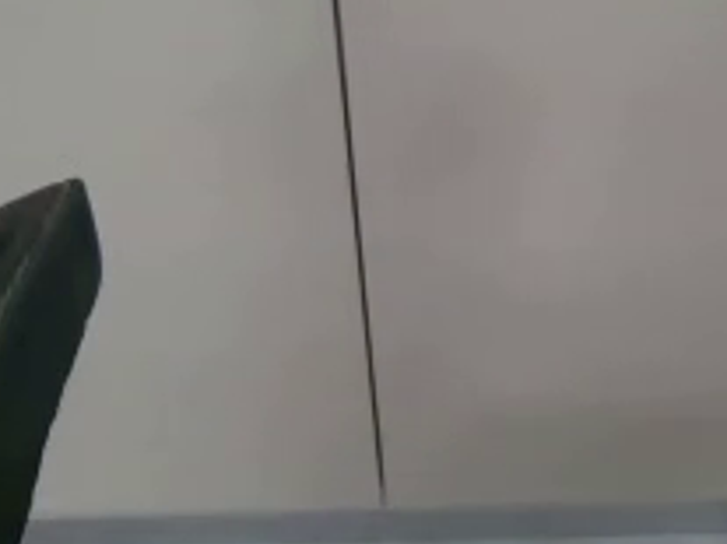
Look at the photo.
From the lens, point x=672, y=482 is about 0.785 m away.
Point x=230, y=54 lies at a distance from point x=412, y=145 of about 0.104 m.
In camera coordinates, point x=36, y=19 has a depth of 0.536 m.
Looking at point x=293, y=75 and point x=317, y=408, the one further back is point x=317, y=408.
